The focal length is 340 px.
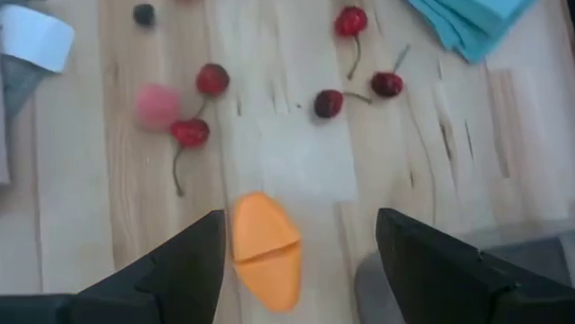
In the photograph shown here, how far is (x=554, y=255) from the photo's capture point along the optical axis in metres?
0.286

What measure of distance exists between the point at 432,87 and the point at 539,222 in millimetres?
141

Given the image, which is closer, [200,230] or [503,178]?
[200,230]

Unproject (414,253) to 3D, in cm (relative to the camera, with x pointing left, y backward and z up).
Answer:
(-3.1, -8.4, -2.2)

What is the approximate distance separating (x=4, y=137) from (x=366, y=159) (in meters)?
0.241

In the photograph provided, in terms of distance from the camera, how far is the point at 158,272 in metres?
0.064

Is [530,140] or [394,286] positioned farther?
[530,140]

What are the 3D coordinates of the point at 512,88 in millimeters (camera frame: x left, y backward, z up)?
(-192, -301, 63)

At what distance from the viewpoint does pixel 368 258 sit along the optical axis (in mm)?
255

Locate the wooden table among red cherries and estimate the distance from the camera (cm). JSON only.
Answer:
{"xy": [350, 22], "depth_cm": 26.1}

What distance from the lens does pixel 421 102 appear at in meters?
0.282

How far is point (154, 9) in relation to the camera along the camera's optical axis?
24.9 cm

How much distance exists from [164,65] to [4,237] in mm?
154

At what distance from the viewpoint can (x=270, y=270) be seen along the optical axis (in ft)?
0.681

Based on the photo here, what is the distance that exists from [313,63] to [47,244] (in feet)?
0.741

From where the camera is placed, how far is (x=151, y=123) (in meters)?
0.221

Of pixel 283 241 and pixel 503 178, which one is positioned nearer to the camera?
pixel 283 241

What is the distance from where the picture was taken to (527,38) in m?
0.311
